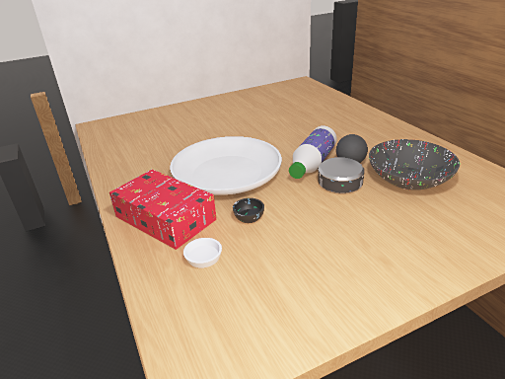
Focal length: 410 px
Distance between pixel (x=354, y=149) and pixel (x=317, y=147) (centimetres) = 7.3
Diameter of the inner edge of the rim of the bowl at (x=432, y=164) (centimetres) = 15.4
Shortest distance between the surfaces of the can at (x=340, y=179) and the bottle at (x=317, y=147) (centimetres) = 0.6
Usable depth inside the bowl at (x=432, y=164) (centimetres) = 4.3
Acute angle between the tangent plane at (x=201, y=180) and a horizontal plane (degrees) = 1
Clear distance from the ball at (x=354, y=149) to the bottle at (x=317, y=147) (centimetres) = 1.2
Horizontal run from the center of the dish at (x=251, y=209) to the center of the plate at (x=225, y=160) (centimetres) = 16.0
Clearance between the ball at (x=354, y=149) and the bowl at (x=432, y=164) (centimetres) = 1.1
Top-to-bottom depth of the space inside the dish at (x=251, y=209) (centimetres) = 1.8
